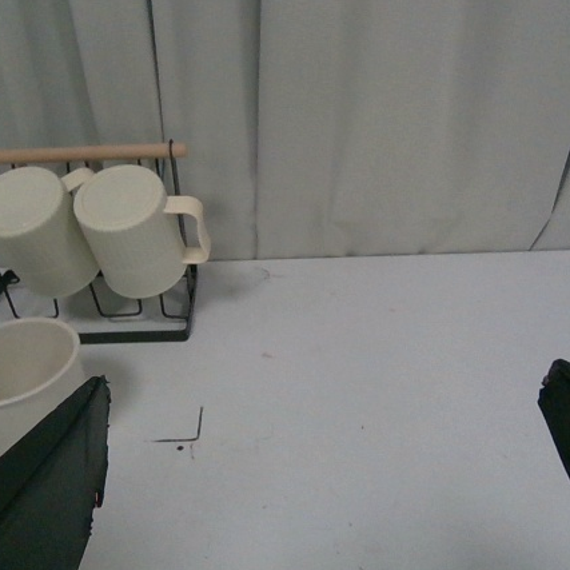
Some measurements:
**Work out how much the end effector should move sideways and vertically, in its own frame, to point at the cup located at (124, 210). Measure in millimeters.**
120 mm to the left, 113 mm down

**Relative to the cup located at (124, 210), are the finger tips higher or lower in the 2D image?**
lower

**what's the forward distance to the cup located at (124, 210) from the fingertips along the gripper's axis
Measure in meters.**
0.320 m

